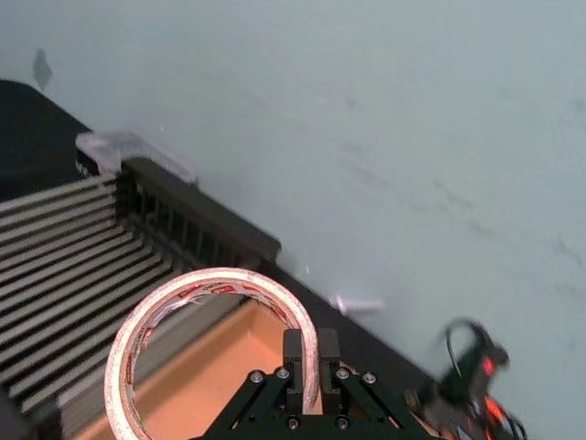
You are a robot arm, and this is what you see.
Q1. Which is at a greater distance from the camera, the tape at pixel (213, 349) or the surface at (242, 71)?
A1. the surface at (242, 71)

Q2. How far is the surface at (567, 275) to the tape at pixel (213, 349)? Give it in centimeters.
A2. approximately 30 cm

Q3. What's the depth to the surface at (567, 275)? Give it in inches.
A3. approximately 12 in

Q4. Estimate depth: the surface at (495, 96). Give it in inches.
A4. approximately 12 in

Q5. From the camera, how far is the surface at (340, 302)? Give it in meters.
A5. approximately 0.45 m

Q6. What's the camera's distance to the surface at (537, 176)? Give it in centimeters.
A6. approximately 30 cm

